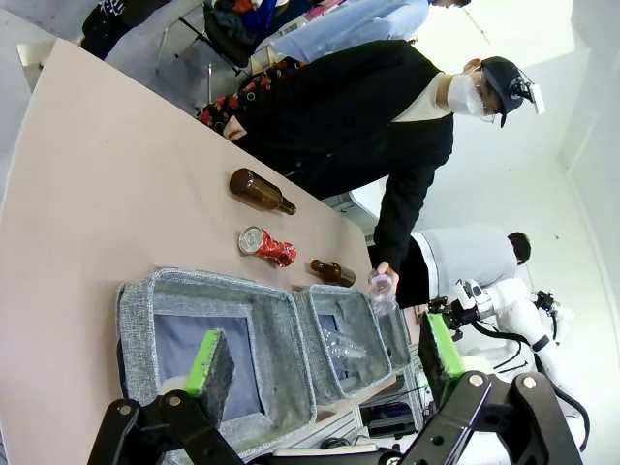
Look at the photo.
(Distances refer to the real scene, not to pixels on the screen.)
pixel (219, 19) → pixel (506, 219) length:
3.11 meters
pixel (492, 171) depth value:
3.32 meters
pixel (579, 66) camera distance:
2.20 meters
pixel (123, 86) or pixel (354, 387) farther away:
pixel (354, 387)
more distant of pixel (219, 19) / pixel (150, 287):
pixel (219, 19)
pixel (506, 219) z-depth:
3.19 meters
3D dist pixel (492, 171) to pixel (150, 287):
3.72 meters
